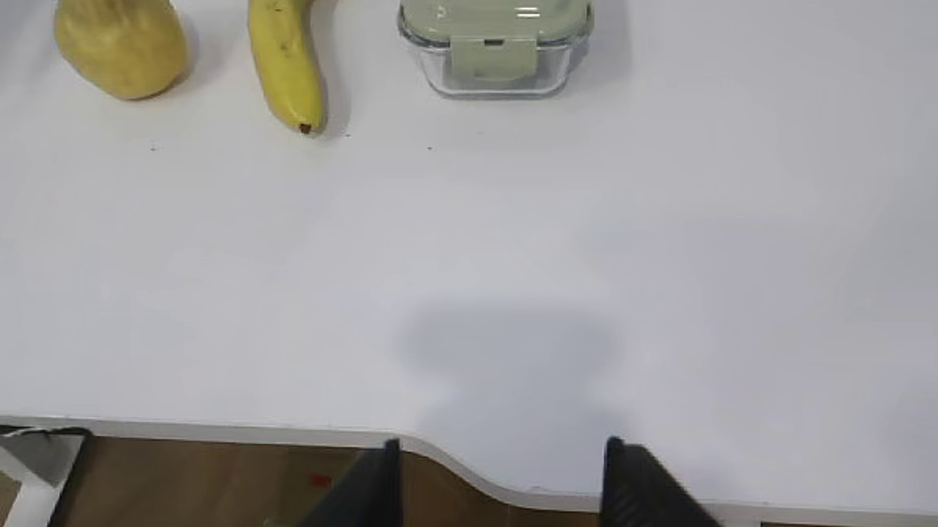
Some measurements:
- From the camera, which is not to the left of the other, the pear or the banana? Answer in JSON.
- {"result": "the banana"}
- Consider two statements: the banana is to the right of the pear, and the banana is to the left of the pear. Which statement fails, the first claim or the second claim? Answer in JSON.
- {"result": "the second claim"}
